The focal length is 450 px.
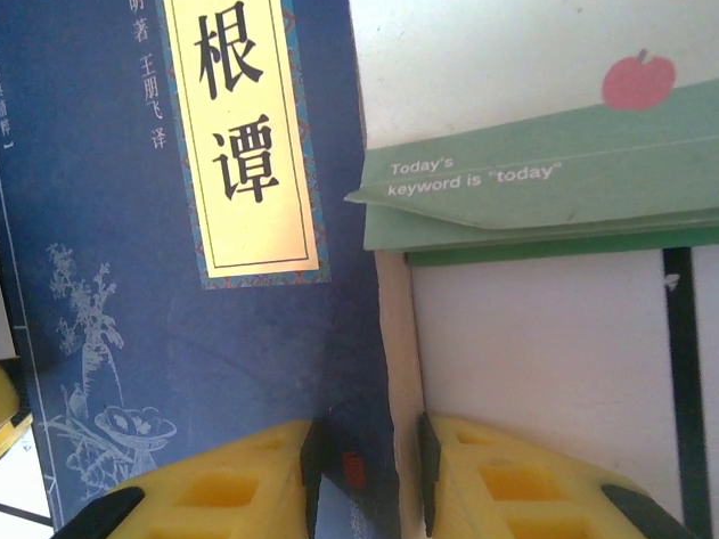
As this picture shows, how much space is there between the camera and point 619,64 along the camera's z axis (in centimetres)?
6.8

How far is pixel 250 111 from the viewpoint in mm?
100

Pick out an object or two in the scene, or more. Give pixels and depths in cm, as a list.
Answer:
- pale green book [541,185]: 6.9 cm

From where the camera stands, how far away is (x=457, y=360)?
0.088 m

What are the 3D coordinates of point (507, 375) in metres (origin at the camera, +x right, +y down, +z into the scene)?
(0.028, 0.020, 0.084)

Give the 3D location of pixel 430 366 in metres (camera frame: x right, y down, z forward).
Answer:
(0.014, 0.019, 0.090)

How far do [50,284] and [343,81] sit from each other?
118 millimetres

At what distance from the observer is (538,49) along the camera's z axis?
0.074 metres

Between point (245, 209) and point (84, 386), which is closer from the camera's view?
point (245, 209)

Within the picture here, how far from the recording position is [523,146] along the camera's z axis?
0.073m

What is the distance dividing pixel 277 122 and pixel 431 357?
2.32 inches

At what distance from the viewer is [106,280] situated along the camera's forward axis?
0.130 m

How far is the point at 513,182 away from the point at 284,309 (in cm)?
5.5

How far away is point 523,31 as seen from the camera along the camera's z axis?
0.074 m

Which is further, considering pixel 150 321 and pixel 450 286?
pixel 150 321

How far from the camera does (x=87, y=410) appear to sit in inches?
5.58

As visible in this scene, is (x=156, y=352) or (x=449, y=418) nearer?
(x=449, y=418)

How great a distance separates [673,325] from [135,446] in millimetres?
141
